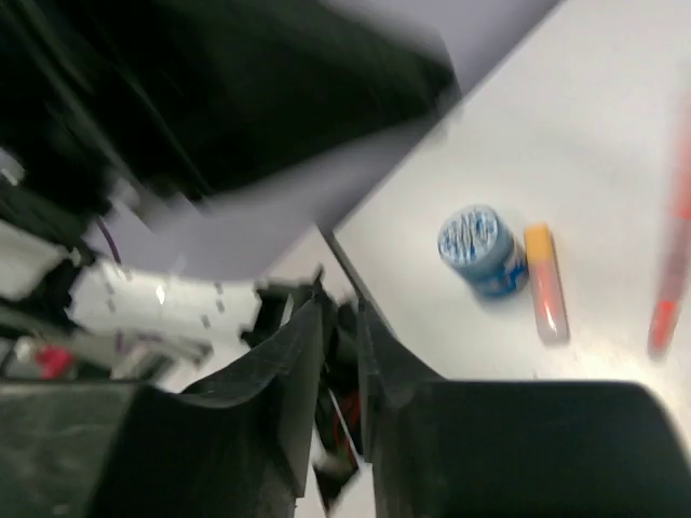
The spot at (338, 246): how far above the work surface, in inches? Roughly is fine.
Its height is 0 inches.
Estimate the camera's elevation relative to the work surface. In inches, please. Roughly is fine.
It's 14 inches up.
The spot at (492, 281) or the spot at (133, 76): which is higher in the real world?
It's the spot at (133, 76).
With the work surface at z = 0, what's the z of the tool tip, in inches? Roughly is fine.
The drop is 10 inches.
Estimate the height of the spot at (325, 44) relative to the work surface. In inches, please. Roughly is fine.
Its height is 13 inches.
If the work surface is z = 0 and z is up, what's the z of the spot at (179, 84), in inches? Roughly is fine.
Its height is 13 inches.
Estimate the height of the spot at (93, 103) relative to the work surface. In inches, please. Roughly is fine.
Its height is 14 inches.
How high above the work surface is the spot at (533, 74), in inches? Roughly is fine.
It's 0 inches up.
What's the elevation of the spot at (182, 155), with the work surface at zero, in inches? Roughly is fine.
It's 13 inches up.
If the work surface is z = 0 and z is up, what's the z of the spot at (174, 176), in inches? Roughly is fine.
Its height is 13 inches.
